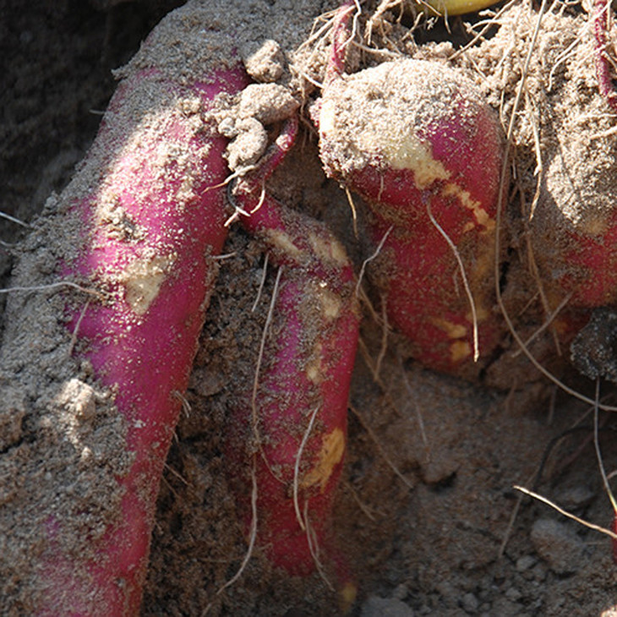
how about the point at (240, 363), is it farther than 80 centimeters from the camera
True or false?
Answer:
False.
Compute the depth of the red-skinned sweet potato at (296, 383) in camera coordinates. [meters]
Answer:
0.448 meters, roughly.
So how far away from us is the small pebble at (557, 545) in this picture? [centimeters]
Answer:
Looks like 46.1 centimeters.
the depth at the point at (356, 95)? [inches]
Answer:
The depth is 17.2 inches.
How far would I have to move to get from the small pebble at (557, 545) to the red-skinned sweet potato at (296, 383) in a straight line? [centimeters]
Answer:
Best guess: 12.3 centimeters.
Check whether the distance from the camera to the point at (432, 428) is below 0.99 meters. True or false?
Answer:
True.
